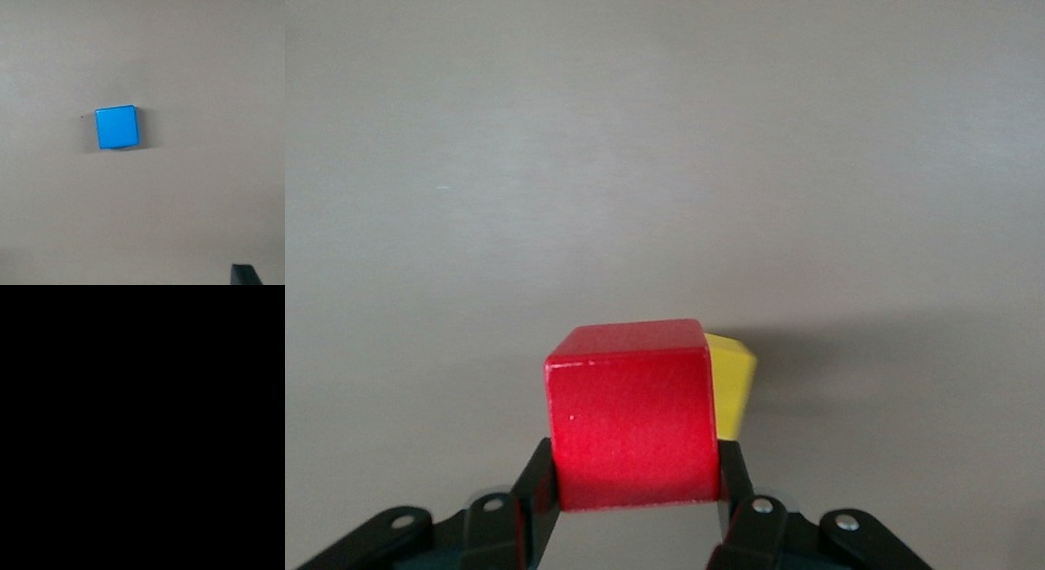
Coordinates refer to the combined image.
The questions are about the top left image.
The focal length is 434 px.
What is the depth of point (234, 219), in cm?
57.9
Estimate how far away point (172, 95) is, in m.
0.582
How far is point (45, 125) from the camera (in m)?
0.590
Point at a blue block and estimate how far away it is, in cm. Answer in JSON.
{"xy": [115, 127], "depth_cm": 53.7}
